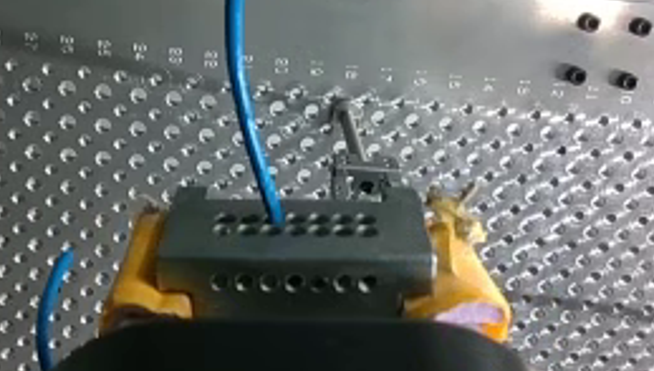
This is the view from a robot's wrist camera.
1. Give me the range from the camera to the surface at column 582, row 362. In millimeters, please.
520 mm from the camera.
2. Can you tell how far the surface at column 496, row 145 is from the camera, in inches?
Roughly 18.2 in from the viewpoint.
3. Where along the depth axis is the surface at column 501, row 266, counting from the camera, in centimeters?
I'd estimate 50.4 cm.
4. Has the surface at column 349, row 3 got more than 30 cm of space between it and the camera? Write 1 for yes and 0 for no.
1
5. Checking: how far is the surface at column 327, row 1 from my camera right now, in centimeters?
It's roughly 41.9 cm from the lens.
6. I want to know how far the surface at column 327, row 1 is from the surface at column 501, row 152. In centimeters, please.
Straight line: 14.0 cm.
